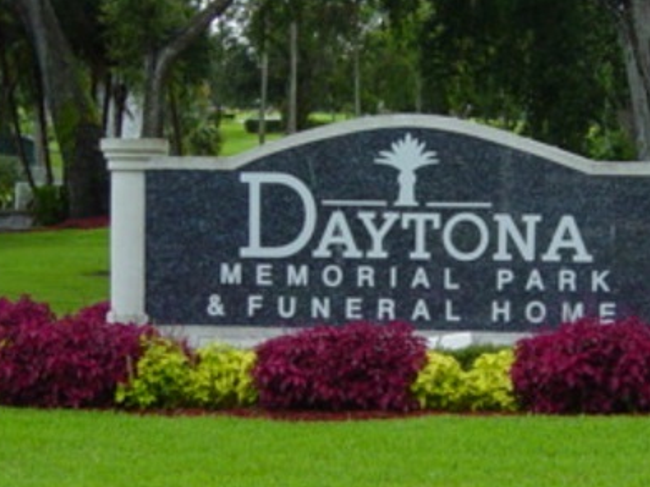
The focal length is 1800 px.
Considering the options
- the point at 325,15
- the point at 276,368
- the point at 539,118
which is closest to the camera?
the point at 276,368

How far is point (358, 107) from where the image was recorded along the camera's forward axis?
242ft

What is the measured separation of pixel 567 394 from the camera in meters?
11.5

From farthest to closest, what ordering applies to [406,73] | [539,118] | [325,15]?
[406,73], [325,15], [539,118]

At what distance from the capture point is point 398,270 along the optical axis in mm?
12786

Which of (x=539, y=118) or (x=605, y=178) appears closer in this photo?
(x=605, y=178)

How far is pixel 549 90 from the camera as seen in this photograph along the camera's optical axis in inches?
1162

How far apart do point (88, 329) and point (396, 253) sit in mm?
2253

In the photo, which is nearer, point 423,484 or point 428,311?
point 423,484

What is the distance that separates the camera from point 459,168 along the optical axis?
498 inches

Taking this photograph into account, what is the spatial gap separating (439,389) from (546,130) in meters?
20.0

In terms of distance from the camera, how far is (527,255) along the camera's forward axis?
12.7 m

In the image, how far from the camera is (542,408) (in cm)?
1149

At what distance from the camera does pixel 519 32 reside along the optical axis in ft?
95.2

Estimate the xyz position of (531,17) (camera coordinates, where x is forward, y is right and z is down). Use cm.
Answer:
(2865, 330, -362)

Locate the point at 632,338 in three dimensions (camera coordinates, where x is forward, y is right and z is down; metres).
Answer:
(11.56, 1.98, 0.61)

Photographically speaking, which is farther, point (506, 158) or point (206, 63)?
point (206, 63)

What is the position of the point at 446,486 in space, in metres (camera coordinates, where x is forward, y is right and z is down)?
(8.93, 0.60, 1.20)

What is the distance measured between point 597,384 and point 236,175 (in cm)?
310

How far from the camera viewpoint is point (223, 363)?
39.3ft

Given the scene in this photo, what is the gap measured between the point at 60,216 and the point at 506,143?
101 ft

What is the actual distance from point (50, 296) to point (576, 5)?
32.0 ft

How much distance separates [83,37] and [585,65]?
19.7 meters
